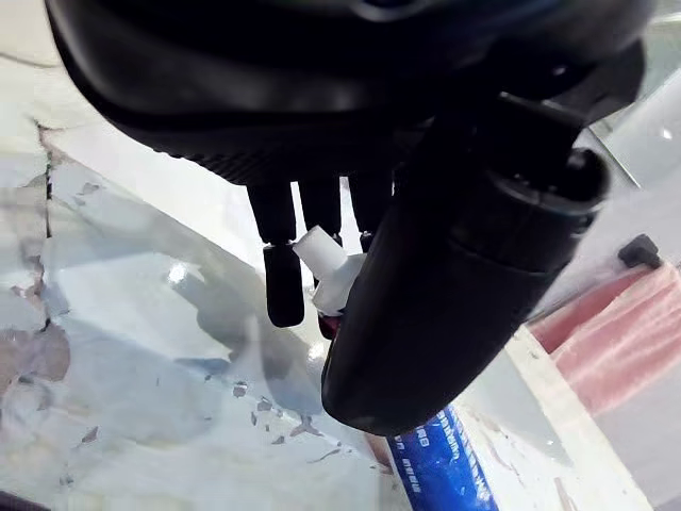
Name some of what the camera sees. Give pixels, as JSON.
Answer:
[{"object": "white cap", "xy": [325, 262]}]

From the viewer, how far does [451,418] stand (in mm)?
141

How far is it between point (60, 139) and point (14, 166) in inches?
1.67

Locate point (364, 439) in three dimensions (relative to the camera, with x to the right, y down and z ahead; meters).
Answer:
(0.004, 0.087, 0.164)

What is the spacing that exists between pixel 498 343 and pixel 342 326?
0.03 meters

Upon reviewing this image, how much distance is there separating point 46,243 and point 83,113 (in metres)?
0.13

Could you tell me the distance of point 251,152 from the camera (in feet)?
0.23

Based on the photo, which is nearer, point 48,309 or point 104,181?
point 48,309

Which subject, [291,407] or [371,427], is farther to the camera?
[291,407]

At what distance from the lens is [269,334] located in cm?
17.4

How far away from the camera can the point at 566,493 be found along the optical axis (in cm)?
31.5

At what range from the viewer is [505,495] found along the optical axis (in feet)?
0.80

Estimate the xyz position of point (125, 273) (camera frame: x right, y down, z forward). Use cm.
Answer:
(-10.3, 0.2, 14.4)

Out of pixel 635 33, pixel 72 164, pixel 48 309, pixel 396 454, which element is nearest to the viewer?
pixel 635 33

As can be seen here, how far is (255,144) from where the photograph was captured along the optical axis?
67 mm

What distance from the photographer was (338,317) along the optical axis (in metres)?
0.12

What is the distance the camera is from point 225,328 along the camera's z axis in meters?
0.16

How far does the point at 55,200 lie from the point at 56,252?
0.115 feet
